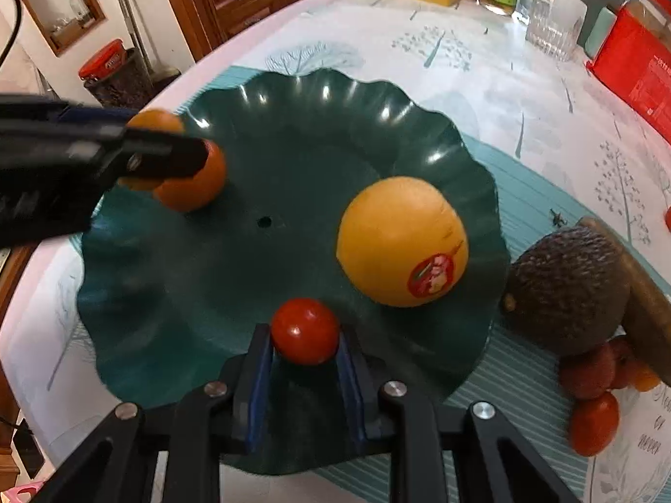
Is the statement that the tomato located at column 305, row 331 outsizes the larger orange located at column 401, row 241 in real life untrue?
yes

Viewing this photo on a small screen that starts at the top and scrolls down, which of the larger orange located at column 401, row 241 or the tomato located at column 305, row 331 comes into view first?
the larger orange

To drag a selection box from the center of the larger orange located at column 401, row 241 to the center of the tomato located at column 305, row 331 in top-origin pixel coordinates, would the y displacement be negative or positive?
positive

